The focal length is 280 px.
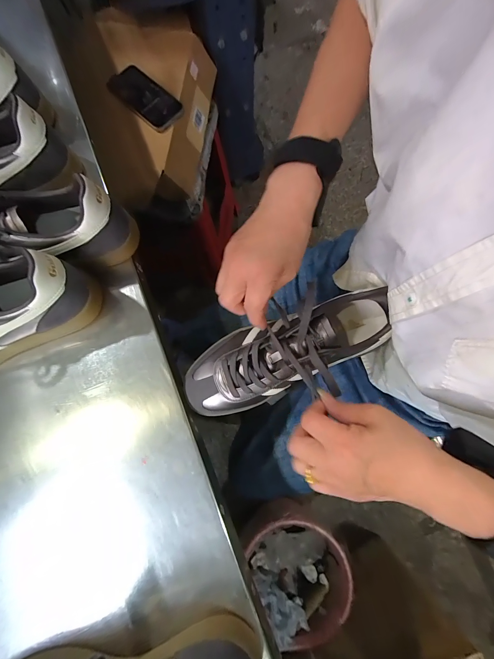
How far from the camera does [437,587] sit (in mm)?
815

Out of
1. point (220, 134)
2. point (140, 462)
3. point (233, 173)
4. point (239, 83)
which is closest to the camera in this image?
point (140, 462)

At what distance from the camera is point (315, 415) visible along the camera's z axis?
24.8 centimetres

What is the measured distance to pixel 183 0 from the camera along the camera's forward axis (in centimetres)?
56.7

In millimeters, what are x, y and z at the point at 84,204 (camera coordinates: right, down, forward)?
(-165, -127, 287)

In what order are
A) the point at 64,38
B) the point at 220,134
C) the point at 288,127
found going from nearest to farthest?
the point at 64,38, the point at 220,134, the point at 288,127

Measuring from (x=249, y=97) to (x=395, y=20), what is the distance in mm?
773

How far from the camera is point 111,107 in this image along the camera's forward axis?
624mm

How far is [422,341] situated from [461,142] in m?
0.139

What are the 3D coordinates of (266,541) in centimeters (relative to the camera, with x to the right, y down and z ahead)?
(5.1, 54.7, 72.4)

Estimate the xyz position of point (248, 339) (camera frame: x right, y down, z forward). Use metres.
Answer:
(0.002, 0.013, 0.347)

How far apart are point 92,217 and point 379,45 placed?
292 millimetres

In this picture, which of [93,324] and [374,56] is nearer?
[374,56]

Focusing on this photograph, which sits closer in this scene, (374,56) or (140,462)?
(374,56)

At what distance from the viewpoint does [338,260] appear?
0.422 meters

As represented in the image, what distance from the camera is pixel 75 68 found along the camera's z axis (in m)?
0.558

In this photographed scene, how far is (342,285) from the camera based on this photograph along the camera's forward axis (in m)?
0.383

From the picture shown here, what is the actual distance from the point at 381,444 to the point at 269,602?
2.335 ft

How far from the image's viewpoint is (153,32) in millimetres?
602

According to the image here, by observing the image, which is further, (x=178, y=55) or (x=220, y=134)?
(x=220, y=134)

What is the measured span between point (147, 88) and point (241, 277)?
0.571 metres

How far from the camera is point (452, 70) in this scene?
7.41 inches

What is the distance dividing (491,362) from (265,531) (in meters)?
0.713
